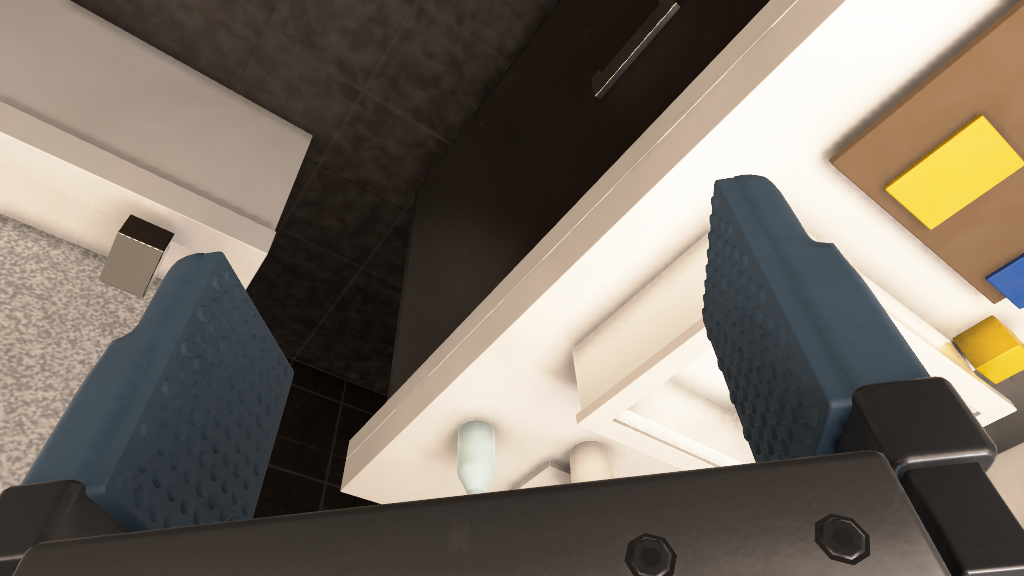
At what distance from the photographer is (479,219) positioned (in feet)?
3.57

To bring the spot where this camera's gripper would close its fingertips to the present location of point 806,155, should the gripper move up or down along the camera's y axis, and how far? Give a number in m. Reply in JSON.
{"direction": "up", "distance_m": 0.135}

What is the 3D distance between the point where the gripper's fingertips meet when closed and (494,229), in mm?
885

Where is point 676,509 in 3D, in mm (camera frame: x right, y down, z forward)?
(16, 22, 62)

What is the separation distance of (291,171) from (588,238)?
93.8cm

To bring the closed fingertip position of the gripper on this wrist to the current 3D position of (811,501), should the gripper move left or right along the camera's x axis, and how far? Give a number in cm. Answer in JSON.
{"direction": "right", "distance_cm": 3.6}

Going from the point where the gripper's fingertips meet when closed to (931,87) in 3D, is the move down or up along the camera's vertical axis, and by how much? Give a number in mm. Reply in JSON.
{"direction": "up", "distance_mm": 181}

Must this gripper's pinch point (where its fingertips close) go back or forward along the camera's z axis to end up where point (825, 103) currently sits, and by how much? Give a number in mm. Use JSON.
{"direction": "forward", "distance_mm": 464}

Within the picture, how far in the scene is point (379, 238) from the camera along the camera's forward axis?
1.78m

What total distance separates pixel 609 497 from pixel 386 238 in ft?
5.79

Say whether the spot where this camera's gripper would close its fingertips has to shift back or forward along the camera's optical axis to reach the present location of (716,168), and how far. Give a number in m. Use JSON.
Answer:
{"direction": "forward", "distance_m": 0.508}

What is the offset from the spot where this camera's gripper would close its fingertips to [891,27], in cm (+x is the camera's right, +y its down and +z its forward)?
(34.2, -23.0, 41.7)

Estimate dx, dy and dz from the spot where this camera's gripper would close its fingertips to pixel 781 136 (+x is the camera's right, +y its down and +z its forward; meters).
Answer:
(0.275, -0.150, 0.486)

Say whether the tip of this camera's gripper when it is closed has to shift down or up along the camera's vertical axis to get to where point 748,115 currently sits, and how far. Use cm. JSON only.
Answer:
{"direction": "up", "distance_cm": 16.6}

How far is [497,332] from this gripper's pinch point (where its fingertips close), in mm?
678

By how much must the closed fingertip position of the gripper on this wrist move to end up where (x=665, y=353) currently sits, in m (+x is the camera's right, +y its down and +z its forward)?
(0.171, 0.070, 0.531)

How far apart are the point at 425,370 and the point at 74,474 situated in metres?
0.88

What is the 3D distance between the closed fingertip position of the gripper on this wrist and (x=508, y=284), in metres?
0.71

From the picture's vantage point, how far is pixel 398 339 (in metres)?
1.22

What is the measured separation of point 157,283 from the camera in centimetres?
125.6
